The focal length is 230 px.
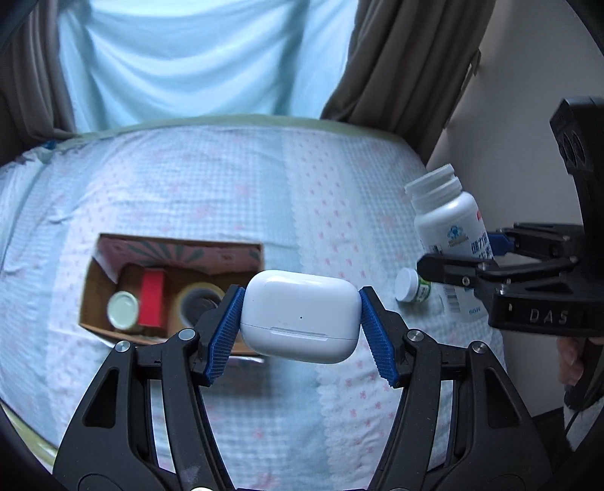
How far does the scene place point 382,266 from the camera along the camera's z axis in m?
0.48

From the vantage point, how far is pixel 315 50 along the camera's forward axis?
703 millimetres

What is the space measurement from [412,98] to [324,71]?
37.1 centimetres

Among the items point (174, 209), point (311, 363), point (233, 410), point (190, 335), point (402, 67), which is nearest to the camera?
point (190, 335)

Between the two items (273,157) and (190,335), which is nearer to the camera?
(190,335)

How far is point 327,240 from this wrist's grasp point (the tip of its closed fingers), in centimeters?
36.5

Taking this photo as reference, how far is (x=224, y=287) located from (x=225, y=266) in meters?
0.04

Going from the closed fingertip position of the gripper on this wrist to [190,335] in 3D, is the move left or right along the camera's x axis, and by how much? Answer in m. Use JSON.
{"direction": "left", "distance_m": 0.040}

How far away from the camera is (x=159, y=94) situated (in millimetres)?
721

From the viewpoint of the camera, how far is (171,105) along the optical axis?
78.2 cm

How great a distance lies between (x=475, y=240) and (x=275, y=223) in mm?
406

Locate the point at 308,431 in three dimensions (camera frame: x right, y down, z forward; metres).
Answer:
(0.010, 0.325, 0.274)

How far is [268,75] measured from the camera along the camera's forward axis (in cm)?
77.4

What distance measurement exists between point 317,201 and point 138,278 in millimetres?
426

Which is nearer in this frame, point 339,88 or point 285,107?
point 339,88

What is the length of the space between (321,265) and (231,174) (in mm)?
309

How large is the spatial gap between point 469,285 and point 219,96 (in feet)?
3.35

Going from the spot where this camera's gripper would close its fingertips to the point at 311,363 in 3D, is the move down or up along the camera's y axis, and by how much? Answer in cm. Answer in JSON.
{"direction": "down", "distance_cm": 18.9}

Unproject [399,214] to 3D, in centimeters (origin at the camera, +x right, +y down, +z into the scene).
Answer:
(24.9, -4.4, 56.7)

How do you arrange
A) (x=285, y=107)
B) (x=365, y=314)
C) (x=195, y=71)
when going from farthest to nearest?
1. (x=285, y=107)
2. (x=195, y=71)
3. (x=365, y=314)

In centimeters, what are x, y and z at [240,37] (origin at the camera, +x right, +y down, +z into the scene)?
(-22.9, -71.7, 61.2)

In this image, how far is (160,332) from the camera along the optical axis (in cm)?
31.1

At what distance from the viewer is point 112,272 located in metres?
0.32

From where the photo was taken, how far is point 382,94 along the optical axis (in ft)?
2.26

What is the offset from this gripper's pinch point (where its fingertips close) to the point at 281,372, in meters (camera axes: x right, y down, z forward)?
(-0.035, 0.197, 0.203)

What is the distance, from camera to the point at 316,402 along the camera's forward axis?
30.8cm

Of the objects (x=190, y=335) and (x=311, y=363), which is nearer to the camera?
(x=190, y=335)
